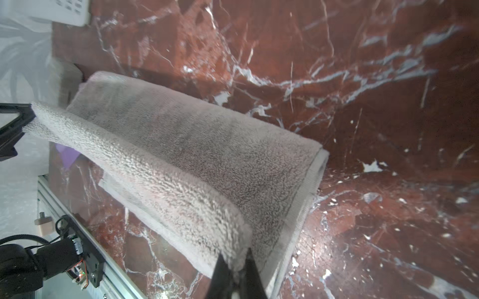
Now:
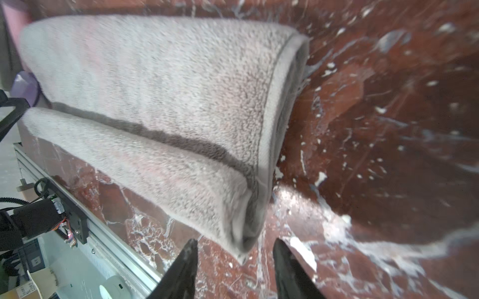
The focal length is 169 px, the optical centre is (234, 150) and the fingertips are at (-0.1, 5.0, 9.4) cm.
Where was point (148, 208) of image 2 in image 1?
[174, 266]
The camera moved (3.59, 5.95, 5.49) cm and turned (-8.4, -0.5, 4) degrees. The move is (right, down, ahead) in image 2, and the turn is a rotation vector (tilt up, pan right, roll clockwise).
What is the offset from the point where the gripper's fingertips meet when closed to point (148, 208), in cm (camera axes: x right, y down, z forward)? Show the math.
In image 1: (174, 266)
Lens distortion: small
With the camera's turn undone = (174, 266) rotated by (8.4, 0.5, -4) degrees = (187, 236)
Disparity in x = 187 - 148 = 39 px
Pixels from centre = 187 - 234 = -47 px
Depth = (focal length · move right - pixels from centre · move ahead) / disparity = (169 · 3.59 - (-47) · 5.49) / 39 = (606.71 - (-258.03)) / 39 = 864.74 / 39 = 22.2 cm
Right of the camera ≈ -11.2 cm
Down from the camera ≈ 7.1 cm
From the fingertips = (right, down, depth) - fingertips = (-11.2, 7.1, 22.2) - (-0.1, 5.0, 9.4) = (-11.1, 2.1, 12.8) cm
Is that point where the fingertips would close? no
